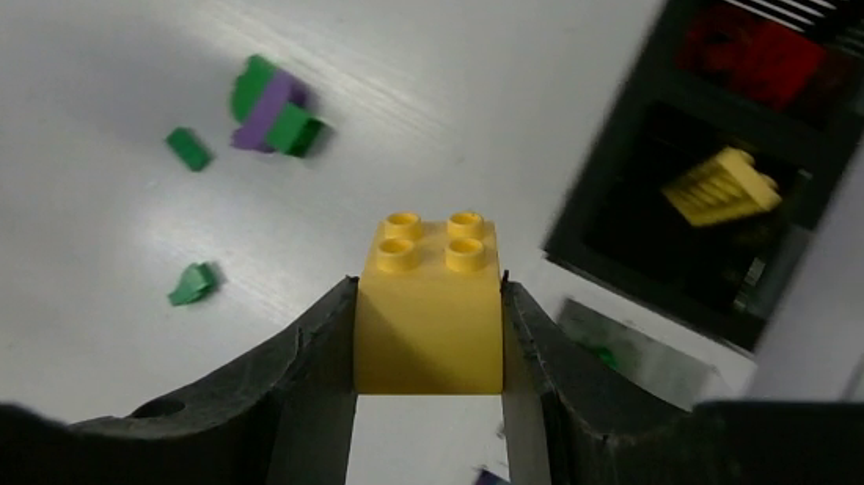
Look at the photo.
- Ignoring the half of the frame that the green brick at pixel (294, 132) is in, which half remains to look at, right or left?
= right
- Which direction would be a mistaken instruction for sliding from the yellow lego at pixel (428, 338) over to the green brick at pixel (294, 132) in this image, left or right?
= right
- To push the purple lego at pixel (285, 90) aside, should the gripper travel along the right or left part of the frame?
= left
- If the camera pans right, does the purple lego at pixel (285, 90) leave the frame earlier or later than whatever is at the centre right now?
= earlier
- If the camera were focused on the purple lego at pixel (285, 90), would switching to the yellow lego at pixel (428, 338) mean focusing nearer?
= yes
